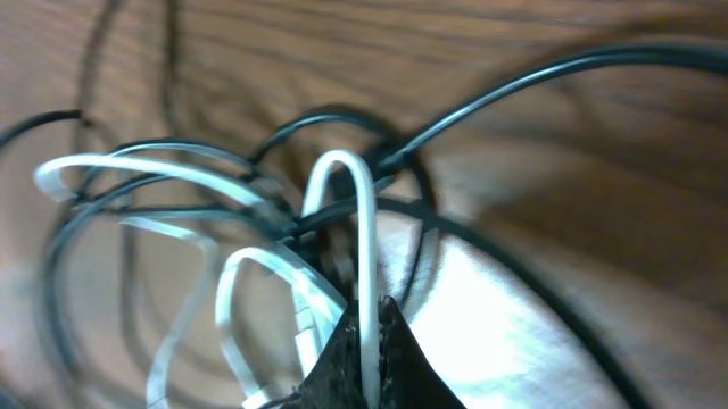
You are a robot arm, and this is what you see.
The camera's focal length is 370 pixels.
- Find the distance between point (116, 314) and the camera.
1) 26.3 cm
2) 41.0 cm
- 1
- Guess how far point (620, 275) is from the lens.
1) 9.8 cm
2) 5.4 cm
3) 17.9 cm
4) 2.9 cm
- 1
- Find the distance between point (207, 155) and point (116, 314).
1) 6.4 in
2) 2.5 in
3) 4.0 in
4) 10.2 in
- 1
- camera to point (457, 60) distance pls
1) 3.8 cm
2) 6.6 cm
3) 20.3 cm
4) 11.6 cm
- 4
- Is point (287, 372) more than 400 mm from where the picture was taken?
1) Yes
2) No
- 2
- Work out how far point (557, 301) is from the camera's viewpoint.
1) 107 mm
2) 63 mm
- 1
